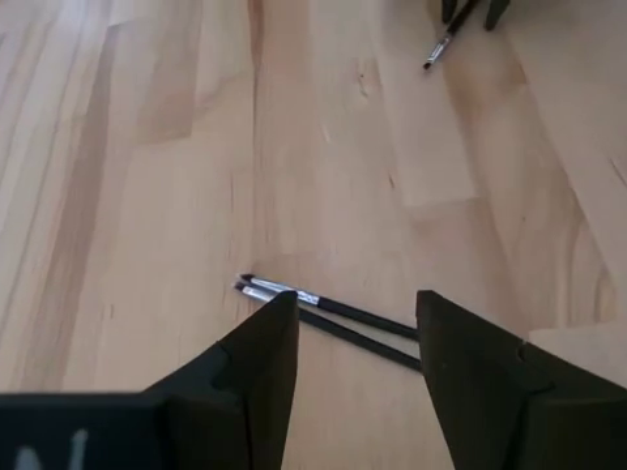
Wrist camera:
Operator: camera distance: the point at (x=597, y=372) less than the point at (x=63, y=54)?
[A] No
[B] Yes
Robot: [B]
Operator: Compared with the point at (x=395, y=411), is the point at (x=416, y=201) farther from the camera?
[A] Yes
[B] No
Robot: [A]
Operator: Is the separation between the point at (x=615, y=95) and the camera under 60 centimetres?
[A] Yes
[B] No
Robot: [A]
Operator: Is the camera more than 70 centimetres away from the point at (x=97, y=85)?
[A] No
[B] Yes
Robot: [A]
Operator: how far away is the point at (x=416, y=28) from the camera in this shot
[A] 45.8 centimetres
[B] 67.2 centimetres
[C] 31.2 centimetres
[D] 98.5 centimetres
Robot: [C]
